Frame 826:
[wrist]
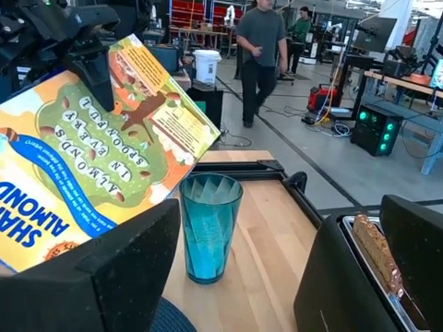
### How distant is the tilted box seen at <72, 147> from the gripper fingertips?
~31.0 cm

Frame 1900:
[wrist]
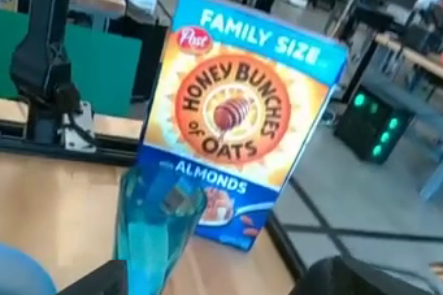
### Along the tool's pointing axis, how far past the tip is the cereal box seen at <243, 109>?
~43.6 cm

